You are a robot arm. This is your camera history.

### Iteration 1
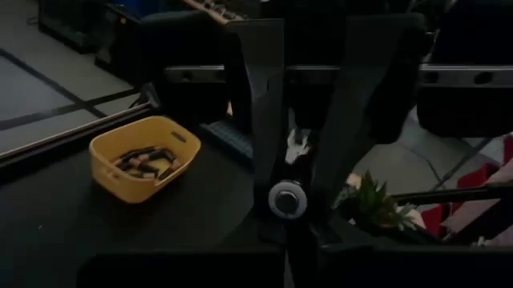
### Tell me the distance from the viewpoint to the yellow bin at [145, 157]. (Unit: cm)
Looks like 44.1 cm.

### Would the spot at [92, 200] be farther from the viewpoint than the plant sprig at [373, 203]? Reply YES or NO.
NO

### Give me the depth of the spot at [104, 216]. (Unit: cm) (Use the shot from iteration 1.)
About 34.3 cm.

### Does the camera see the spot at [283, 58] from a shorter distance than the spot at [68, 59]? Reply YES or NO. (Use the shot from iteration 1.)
YES


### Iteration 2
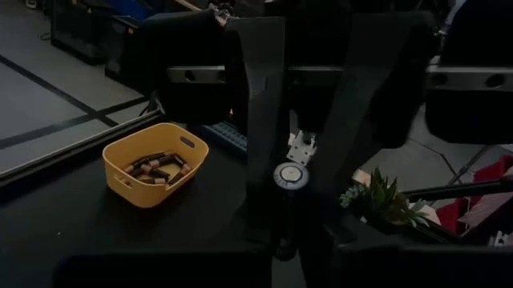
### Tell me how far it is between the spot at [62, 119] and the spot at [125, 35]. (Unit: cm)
Looks like 92.7 cm.

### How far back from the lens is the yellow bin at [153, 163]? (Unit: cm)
The depth is 43.9 cm.

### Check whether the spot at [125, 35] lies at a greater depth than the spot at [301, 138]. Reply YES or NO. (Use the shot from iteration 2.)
YES

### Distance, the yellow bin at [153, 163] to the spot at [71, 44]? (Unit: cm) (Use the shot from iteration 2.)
Approximately 270.2 cm.


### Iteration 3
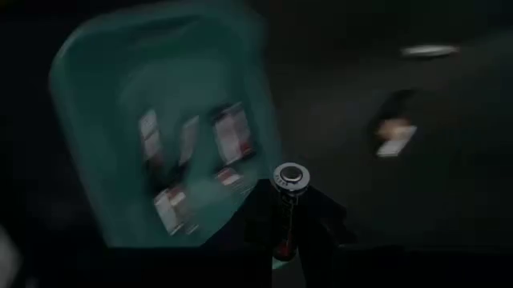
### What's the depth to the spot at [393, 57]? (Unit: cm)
23.5 cm, roughly.

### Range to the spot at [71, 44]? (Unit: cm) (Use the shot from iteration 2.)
240.5 cm.

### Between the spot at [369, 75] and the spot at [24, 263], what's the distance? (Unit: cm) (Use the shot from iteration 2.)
Around 36.3 cm.

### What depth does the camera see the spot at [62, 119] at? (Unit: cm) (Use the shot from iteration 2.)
It's 170.4 cm away.

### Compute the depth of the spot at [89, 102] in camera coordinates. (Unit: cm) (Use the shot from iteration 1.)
I'd estimate 193.1 cm.

